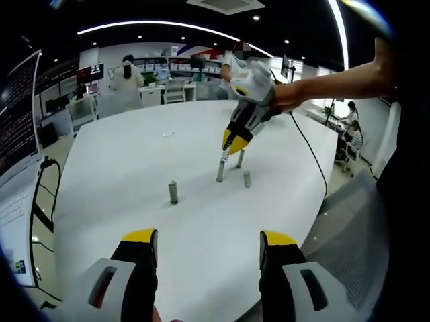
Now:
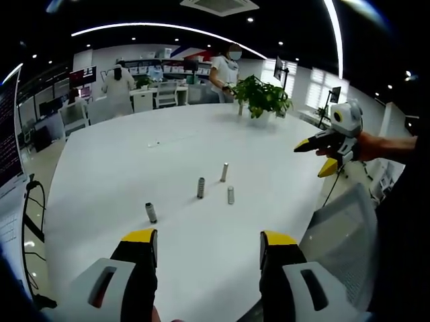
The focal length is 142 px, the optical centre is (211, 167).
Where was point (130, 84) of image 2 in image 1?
[138, 81]
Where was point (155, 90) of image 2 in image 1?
[163, 87]
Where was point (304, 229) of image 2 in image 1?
[314, 216]
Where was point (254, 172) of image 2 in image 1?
[267, 161]
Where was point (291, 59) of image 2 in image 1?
[297, 57]
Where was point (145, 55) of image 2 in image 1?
[152, 53]
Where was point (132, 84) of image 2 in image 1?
[140, 81]
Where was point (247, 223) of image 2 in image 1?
[263, 205]
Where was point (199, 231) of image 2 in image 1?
[219, 212]
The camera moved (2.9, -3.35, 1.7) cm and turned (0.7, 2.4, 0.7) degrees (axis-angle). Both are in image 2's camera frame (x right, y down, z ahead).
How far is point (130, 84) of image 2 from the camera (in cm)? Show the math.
Same point in image 1: (138, 81)
Lens distortion: too large to triangulate
Depth by eye ≈ 187.1 cm
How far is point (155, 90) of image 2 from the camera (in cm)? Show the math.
Same point in image 1: (163, 87)
Lens distortion: too large to triangulate
Depth by eye ≈ 259.7 cm
